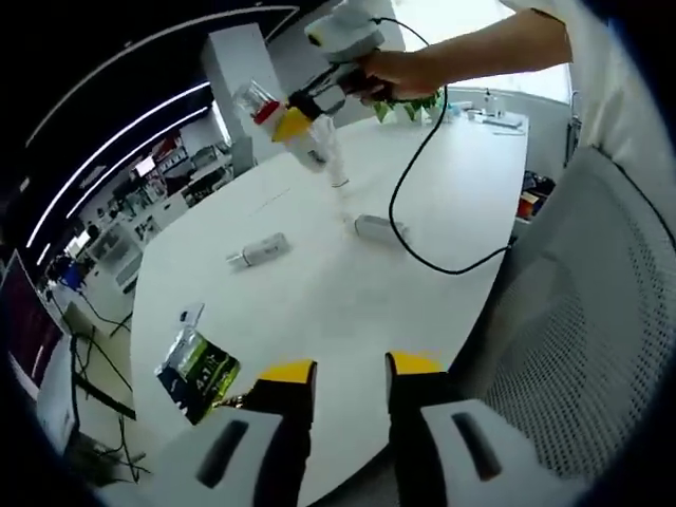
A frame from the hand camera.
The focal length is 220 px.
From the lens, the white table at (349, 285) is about 0.29 meters away.
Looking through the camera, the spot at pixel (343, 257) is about 0.33 meters away.
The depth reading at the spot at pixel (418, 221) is 0.35 meters.
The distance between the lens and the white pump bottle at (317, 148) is 0.26 meters.
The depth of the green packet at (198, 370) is 0.23 meters.
